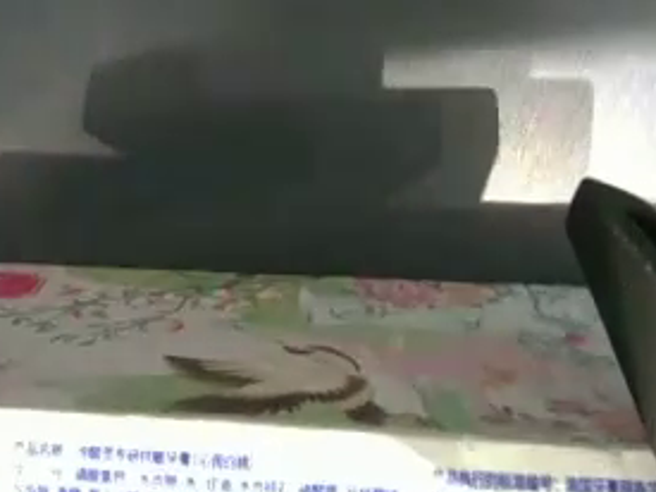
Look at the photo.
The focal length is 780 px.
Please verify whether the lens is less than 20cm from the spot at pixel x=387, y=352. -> Yes
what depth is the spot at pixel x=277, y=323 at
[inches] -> ~5.5in
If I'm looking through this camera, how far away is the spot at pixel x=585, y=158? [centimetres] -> ~16.3cm
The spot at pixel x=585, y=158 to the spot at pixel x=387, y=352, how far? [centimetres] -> ~6.2cm
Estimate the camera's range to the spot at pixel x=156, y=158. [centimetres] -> ~15.7cm
